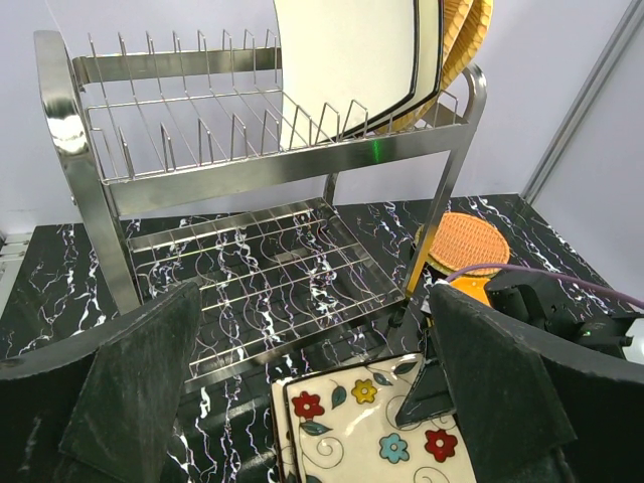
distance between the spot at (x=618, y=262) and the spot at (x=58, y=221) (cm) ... 112.4
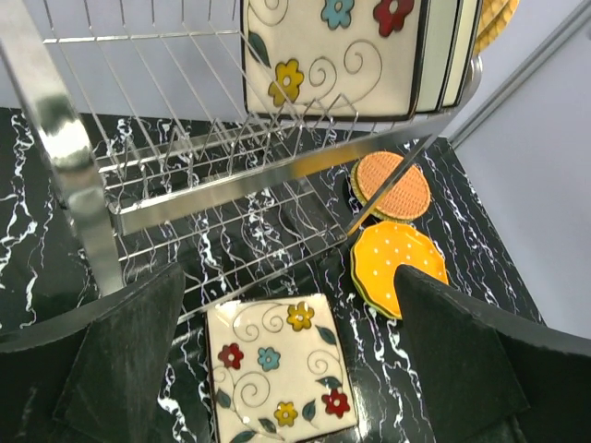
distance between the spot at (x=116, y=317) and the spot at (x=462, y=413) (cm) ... 9.0
